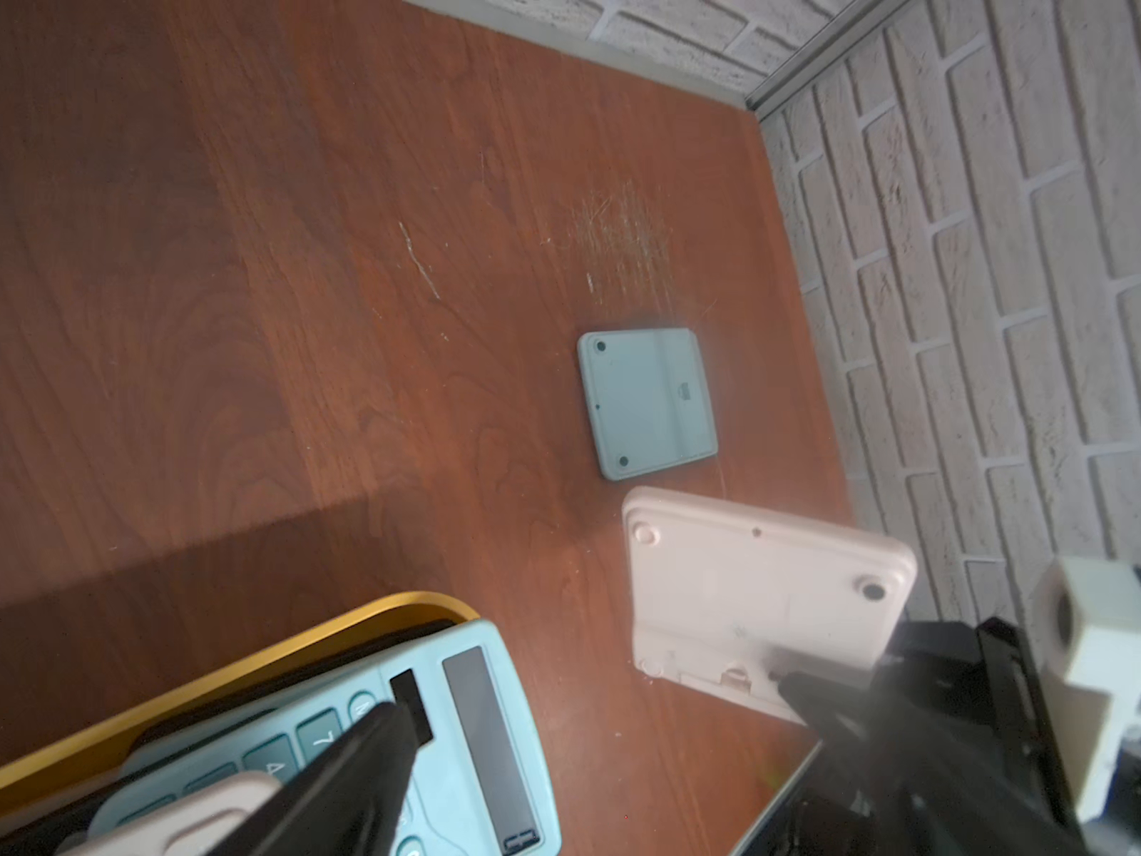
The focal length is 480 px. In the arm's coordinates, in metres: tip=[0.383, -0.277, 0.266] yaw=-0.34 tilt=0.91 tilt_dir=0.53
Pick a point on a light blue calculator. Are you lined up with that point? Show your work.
Light blue calculator: at (479, 807)
Going straight down, the gripper lands at: (399, 606)
Offset right in the picture: about 0.039 m
Offset up in the picture: about -0.089 m
Picture right, in the arm's axes = (cos(yaw), sin(yaw)) = (cos(-0.34), sin(-0.34)) = (0.943, -0.333)
Picture up, in the arm's axes = (-sin(yaw), cos(yaw)) = (0.333, 0.943)
Move = offset right * picture right + offset up * picture up = 0.039 * (0.943, -0.333) + (-0.089) * (0.333, 0.943) = (0.007, -0.097) m
Target = tip + move = (0.383, -0.277) + (0.007, -0.097) = (0.390, -0.374) m
Distance to move = sqrt(0.007^2 + (-0.097)^2) = 0.097 m
Lined up (within 0.02 m)? 0.097 >= 0.02, so no
